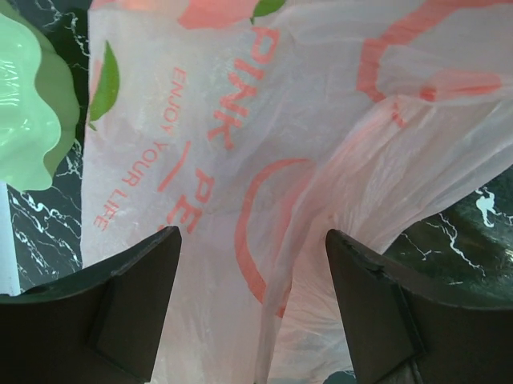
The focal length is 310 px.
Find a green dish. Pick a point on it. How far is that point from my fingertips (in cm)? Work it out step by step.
Where the fingertips would meet: pixel (253, 235), depth: about 14.9 cm
Green dish: pixel (29, 162), depth: about 40.3 cm
Forward = object depth - fingertip depth = 40.3 - 14.9 = 25.4 cm
Right of the fingertips: about -29.6 cm
Down from the fingertips: about -6.2 cm
Straight-line distance = sqrt(forward^2 + right^2 + down^2) = sqrt(25.4^2 + (-29.6)^2 + (-6.2)^2) = 39.5 cm
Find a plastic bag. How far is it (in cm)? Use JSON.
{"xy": [353, 118], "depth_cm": 14.8}
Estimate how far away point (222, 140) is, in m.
0.166
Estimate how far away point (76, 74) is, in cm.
35.8
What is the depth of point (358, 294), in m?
0.099
